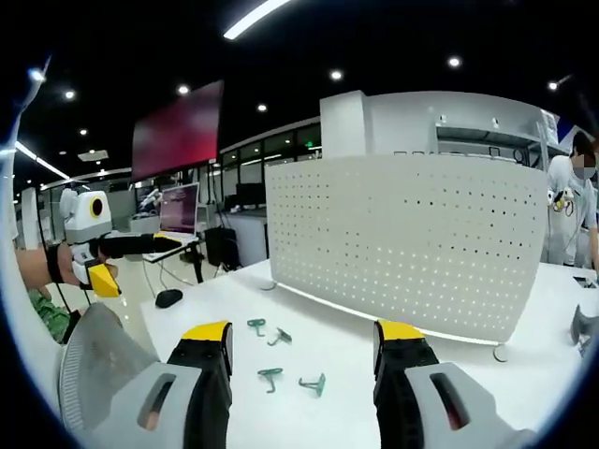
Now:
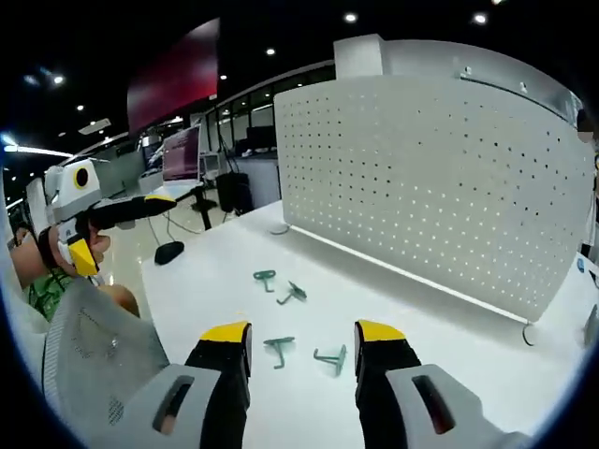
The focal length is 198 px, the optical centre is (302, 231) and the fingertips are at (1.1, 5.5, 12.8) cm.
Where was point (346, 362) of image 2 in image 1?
[326, 387]
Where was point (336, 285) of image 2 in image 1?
[318, 331]
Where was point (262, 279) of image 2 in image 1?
[254, 326]
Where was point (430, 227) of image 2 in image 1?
[404, 282]
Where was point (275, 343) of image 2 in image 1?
[267, 374]
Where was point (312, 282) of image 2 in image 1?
[297, 329]
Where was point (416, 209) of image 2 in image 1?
[391, 268]
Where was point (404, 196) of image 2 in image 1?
[382, 259]
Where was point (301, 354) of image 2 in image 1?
[288, 382]
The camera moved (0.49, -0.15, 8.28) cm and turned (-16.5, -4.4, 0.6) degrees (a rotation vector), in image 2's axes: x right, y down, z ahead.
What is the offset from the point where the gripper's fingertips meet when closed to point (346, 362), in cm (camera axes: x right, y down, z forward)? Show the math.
Same point in image 1: (326, 387)
Lens distortion: too large to triangulate
Depth by eye ≈ 21.4 cm
Right of the camera ≈ 5.8 cm
Down from the camera ≈ 17.3 cm
Offset = (right, down, depth) − fingertips = (5.8, 17.3, 21.4) − (1.1, 5.5, 12.8) = (4.7, 11.8, 8.6) cm
Between the fingers? no
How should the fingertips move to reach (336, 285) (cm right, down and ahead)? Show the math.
Same point in image 1: (318, 331)
Lens distortion: too large to triangulate
Depth by eye ≈ 35.1 cm
Right of the camera ≈ 6.2 cm
Down from the camera ≈ 10.0 cm
Offset = (right, down, depth) − fingertips = (6.2, 10.0, 35.1) − (1.1, 5.5, 12.8) = (5.1, 4.5, 22.3) cm
Between the fingers? no
